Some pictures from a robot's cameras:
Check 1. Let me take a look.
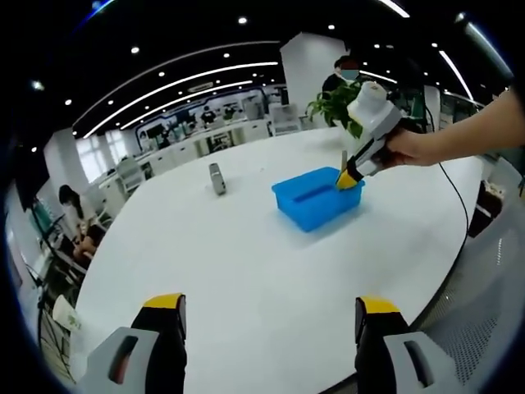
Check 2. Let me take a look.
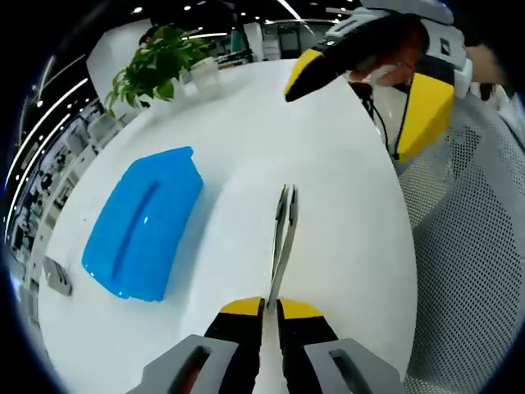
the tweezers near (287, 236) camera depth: 15.3 cm
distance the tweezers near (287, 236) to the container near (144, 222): 18.8 cm
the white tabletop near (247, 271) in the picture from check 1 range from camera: 25.7 cm
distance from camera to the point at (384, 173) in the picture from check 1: 45.5 cm
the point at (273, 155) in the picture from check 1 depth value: 71.8 cm
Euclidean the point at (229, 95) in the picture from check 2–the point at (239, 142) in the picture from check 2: 31.1 cm
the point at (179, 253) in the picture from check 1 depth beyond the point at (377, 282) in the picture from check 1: 11.5 cm
